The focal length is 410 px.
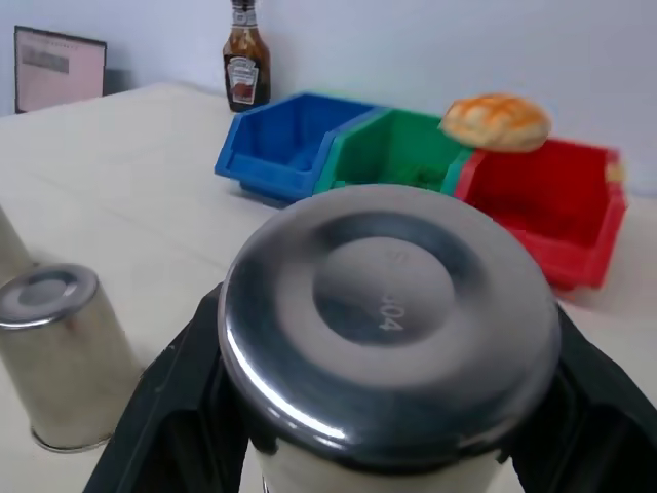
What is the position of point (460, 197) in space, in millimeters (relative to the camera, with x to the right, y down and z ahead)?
(128, -43, 374)

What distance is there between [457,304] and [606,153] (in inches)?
18.09

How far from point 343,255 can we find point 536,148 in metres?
0.42

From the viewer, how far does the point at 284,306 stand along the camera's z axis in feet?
0.20

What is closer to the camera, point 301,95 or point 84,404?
point 84,404

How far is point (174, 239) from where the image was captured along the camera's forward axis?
381 millimetres

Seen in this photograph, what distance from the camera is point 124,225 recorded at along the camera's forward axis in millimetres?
398

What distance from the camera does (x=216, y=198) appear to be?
1.480 feet

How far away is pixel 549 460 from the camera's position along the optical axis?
0.07 metres

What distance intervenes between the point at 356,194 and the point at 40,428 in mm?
228

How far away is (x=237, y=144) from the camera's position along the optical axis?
1.499 ft

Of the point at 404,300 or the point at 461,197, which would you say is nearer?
the point at 404,300

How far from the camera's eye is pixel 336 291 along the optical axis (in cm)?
6.3

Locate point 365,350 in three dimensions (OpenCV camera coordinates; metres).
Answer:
(0.006, 0.015, 0.057)

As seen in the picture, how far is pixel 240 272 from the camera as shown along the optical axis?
64 millimetres

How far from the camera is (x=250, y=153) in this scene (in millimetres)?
475

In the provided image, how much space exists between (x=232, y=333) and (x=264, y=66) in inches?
27.96

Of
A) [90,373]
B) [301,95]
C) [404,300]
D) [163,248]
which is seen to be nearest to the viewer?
[404,300]

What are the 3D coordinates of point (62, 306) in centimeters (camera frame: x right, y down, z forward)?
(-12.2, 3.0, 19.3)

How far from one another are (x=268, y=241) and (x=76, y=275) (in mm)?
180

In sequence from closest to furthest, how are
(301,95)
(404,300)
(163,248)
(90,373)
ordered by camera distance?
1. (404,300)
2. (90,373)
3. (163,248)
4. (301,95)

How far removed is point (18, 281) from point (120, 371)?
0.07 m
